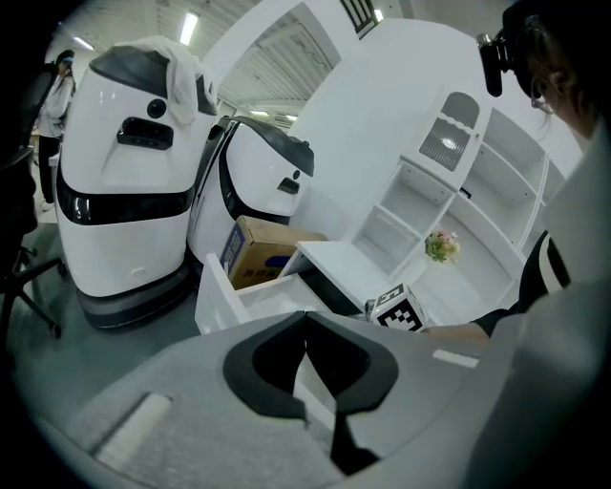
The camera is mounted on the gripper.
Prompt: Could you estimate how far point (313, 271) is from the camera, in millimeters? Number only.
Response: 673

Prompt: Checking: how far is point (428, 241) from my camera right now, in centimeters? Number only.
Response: 51.3

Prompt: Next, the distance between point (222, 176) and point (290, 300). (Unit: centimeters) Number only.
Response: 65.0

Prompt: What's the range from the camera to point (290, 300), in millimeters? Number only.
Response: 494

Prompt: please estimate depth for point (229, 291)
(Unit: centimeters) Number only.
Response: 18.0

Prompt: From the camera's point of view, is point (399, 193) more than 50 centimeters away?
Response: Yes

